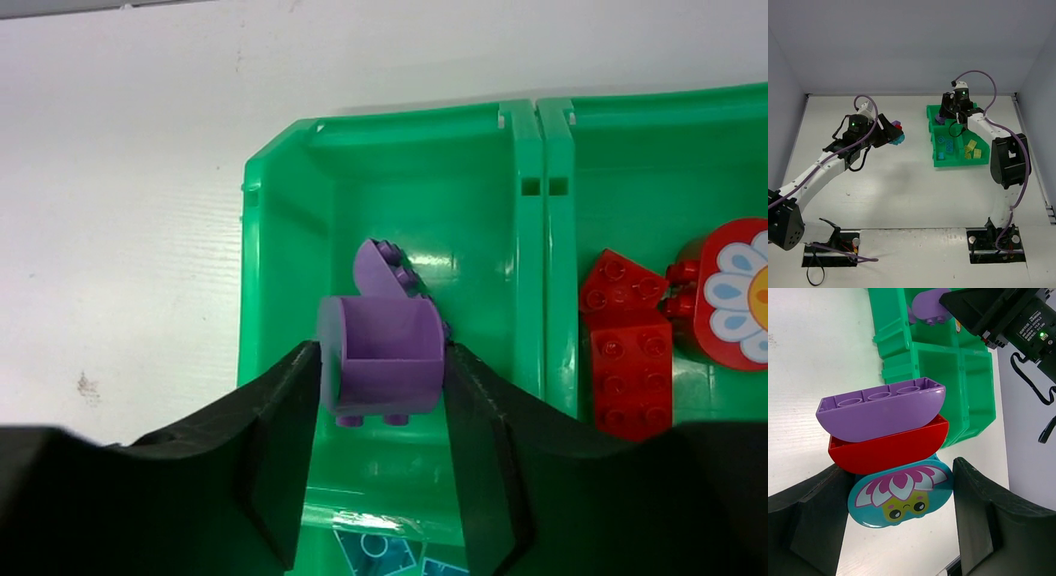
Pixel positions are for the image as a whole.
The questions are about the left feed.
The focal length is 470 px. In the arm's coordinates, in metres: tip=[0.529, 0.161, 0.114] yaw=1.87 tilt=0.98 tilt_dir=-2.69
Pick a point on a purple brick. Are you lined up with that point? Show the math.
Purple brick: at (382, 357)
Where the gripper would land if lowered straight down: (380, 352)
Error right in the picture ≈ 0.001 m
Error up in the picture ≈ -0.001 m
Picture right, in the arm's axes = (cos(yaw), sin(yaw)) = (cos(1.87), sin(1.87)) = (-0.295, 0.956)
Picture up, in the arm's axes = (-sin(yaw), cos(yaw)) = (-0.956, -0.295)
Move = error right · picture right + error up · picture up = 0.001 · (-0.295, 0.956) + (-0.001) · (-0.956, -0.295) = (0.001, 0.001) m
New position = tip + move = (0.529, 0.161) + (0.001, 0.001) = (0.530, 0.162) m
Length of the move = √(0.001² + 0.001²) = 0.001 m
Lined up (within 0.02 m)? 0.001 < 0.02, so yes
